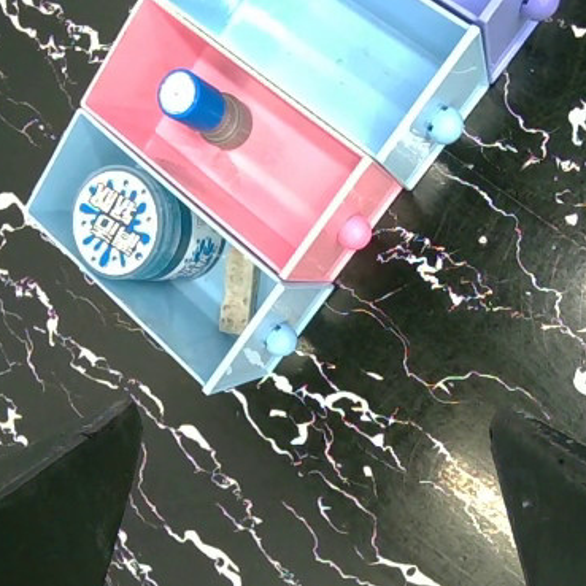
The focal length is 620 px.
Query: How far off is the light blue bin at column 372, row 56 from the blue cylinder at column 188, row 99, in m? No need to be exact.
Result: 0.11 metres
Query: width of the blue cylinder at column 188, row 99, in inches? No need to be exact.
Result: 1 inch
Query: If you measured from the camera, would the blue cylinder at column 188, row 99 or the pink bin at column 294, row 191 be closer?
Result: The blue cylinder
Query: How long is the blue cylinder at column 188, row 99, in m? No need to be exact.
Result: 0.04 metres
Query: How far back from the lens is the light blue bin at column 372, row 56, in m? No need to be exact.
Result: 0.37 metres
